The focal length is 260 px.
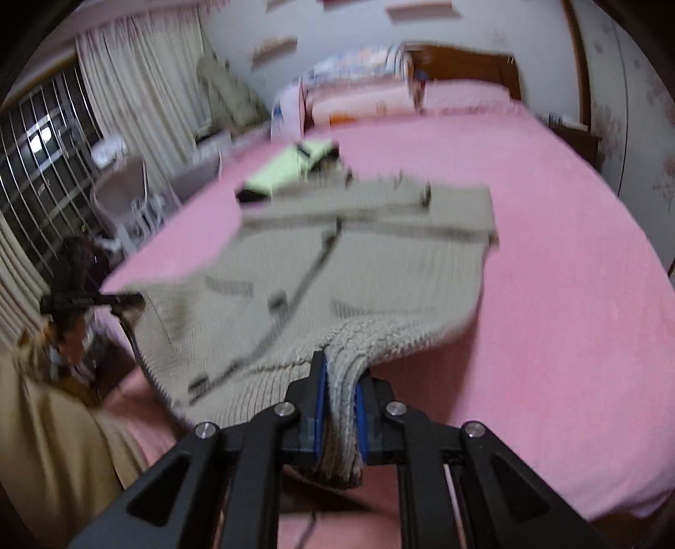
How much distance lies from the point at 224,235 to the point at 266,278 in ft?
1.02

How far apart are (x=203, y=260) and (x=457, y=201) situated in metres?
0.55

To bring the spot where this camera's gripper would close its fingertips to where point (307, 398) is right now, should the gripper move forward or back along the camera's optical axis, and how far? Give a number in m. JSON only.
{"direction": "back", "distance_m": 0.042}

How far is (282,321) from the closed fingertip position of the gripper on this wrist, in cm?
20.6

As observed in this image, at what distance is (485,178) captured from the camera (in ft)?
1.57

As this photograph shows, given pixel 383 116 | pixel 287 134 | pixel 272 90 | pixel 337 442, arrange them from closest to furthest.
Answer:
pixel 337 442, pixel 383 116, pixel 287 134, pixel 272 90

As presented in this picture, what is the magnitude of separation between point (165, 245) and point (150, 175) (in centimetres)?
138.0

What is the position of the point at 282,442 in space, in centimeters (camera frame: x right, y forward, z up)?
(-1.7, 6.8, -4.7)

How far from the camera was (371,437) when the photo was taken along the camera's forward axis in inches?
2.86

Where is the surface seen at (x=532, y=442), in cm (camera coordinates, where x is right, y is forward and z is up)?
(16.4, 14.2, -12.8)

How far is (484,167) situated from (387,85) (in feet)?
3.17

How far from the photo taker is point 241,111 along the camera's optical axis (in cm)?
154.7

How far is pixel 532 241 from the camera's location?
0.30 m

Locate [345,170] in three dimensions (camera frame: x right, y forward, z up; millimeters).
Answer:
(18, 609, 308)

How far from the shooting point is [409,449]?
61 mm

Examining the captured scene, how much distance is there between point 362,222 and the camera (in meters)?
0.43

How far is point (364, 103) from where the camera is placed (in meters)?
1.16

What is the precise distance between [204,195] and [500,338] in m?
1.24

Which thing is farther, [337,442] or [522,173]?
[522,173]

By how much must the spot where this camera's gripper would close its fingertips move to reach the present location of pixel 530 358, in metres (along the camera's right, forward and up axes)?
(0.183, 0.060, -0.028)

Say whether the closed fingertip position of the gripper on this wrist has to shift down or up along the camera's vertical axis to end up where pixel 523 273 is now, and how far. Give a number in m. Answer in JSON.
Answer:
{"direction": "up", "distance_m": 0.059}

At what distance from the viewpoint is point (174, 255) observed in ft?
2.06

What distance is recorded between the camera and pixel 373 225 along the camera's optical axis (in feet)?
1.37

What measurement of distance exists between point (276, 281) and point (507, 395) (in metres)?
0.33

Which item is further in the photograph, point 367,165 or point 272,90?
point 272,90

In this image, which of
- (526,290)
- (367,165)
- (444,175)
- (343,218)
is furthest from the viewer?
(367,165)

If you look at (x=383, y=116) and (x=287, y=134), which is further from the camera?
(x=287, y=134)
